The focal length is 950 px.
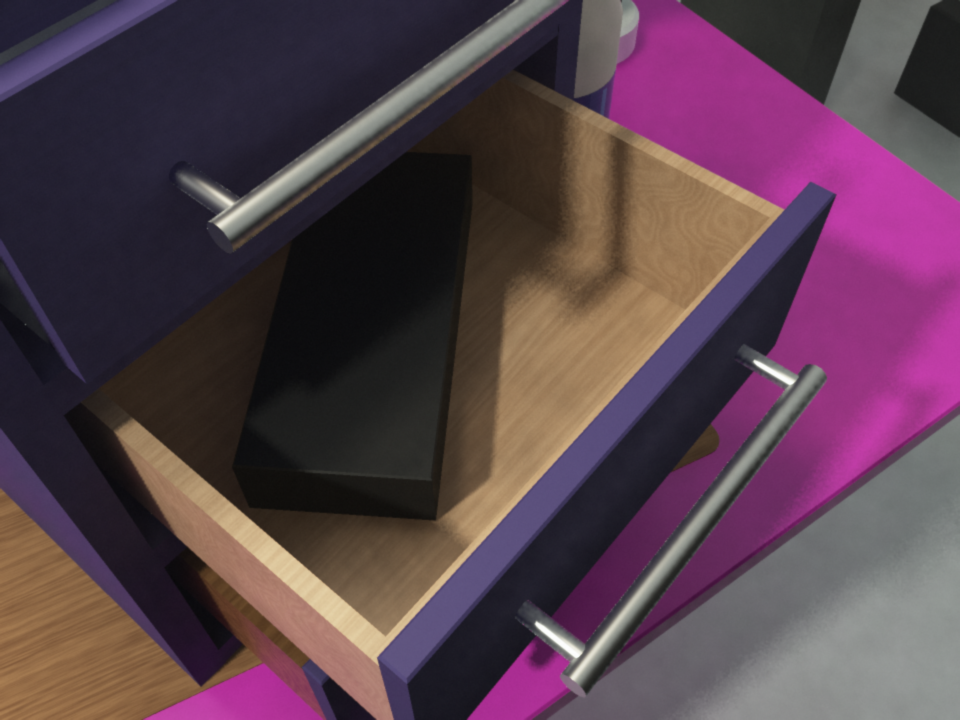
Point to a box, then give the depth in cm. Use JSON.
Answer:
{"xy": [363, 350], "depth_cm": 42.2}

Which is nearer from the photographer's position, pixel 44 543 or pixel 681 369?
pixel 681 369

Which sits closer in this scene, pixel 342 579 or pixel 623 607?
pixel 623 607

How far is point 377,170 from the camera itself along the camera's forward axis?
0.391 meters

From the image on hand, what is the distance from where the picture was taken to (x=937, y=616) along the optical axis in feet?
4.467

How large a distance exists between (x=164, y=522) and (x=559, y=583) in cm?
17.3

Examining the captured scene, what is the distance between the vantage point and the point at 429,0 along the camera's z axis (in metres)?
0.339

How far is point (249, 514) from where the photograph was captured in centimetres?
41.6

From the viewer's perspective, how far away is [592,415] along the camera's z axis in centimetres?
34.7

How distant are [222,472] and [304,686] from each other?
112mm

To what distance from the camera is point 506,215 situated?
52.2 cm

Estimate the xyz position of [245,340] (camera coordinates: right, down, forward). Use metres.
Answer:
(-0.116, -0.010, 0.472)

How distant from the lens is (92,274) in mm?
283

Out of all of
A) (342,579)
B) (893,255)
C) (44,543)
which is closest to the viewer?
(342,579)

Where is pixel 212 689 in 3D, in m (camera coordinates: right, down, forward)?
(-0.145, 0.179, 0.518)

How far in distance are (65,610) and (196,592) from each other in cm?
9.7

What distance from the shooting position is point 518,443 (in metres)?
0.437

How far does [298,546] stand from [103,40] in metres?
0.230
